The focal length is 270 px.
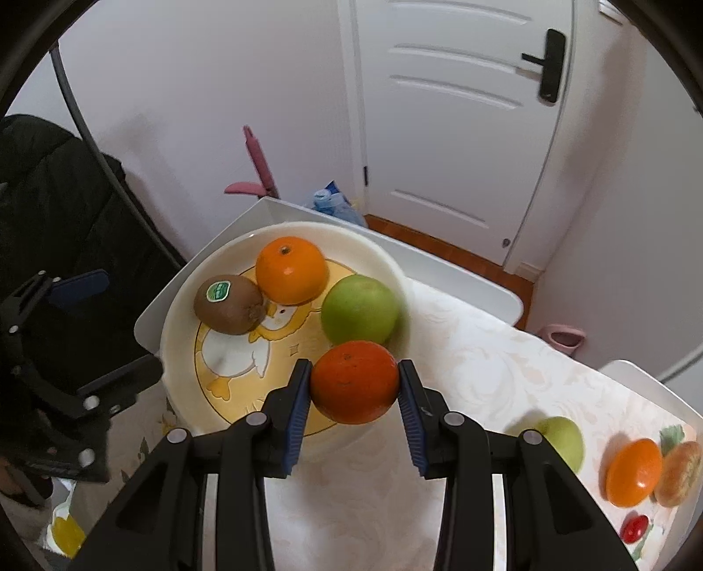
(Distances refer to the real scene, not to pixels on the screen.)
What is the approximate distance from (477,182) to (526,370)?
97.6cm

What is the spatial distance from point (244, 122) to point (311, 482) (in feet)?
2.718

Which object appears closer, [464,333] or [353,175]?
[464,333]

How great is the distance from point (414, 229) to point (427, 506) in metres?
1.309

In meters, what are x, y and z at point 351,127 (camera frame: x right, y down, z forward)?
(-0.003, -0.749, 1.005)

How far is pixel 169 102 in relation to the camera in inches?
15.22

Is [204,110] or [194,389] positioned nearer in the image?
[194,389]

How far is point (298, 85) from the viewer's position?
673 millimetres

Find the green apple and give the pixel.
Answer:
[564,441]

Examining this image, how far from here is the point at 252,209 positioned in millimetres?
255

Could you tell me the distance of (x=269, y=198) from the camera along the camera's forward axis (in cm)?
25.9

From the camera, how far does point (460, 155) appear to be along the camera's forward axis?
87.3 centimetres

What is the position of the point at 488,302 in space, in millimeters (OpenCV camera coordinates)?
(108, 3, 196)

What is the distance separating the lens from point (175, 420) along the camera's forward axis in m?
0.171

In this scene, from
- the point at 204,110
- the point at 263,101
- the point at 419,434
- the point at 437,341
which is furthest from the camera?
the point at 263,101

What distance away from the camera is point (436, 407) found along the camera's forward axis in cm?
8.1

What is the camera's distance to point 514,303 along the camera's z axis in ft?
0.588

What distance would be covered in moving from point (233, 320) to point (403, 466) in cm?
15.7
